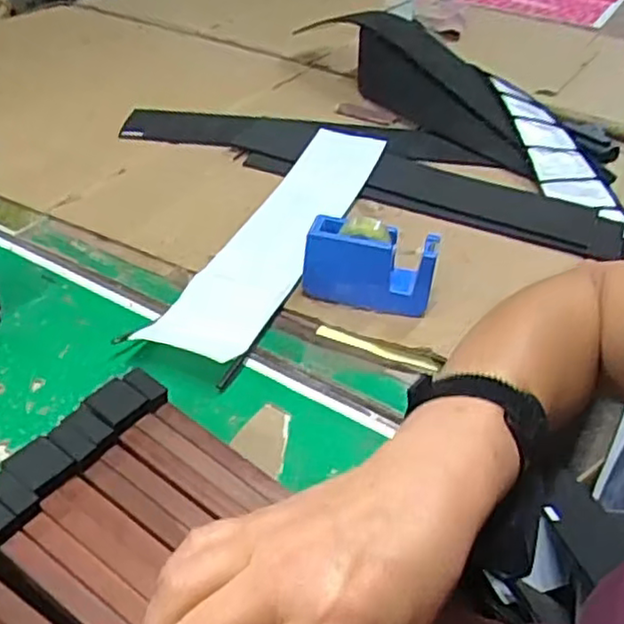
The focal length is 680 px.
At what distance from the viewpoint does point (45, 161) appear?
879mm

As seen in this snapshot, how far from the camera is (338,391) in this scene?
61.0cm

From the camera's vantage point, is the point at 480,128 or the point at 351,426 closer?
the point at 351,426

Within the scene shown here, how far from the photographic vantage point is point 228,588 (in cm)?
24.6

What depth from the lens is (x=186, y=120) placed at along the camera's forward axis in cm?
100.6

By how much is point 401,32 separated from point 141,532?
0.94 m

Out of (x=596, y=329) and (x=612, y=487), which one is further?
(x=612, y=487)

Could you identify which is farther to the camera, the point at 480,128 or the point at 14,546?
the point at 480,128

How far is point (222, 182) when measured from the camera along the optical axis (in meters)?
0.91

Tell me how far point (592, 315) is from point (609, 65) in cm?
116.2

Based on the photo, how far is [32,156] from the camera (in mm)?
875

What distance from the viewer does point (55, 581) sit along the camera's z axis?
0.39 m

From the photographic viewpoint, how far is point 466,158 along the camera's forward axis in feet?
3.27

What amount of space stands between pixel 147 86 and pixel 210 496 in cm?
111.7

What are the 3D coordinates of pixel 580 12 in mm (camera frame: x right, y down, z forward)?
(673, -748, 1719)

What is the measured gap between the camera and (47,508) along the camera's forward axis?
16.58 inches

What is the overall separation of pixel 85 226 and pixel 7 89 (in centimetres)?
76.9

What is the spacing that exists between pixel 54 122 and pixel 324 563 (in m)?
1.42

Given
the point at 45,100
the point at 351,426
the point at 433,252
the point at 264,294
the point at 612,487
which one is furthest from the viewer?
the point at 45,100

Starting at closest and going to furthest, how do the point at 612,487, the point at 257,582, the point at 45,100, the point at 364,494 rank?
the point at 257,582
the point at 364,494
the point at 612,487
the point at 45,100

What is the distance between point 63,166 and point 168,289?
286 millimetres

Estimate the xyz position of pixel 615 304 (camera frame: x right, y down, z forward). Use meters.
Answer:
(0.177, -0.004, 0.393)

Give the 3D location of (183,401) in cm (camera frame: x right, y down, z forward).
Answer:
(-11.2, 7.8, 59.5)
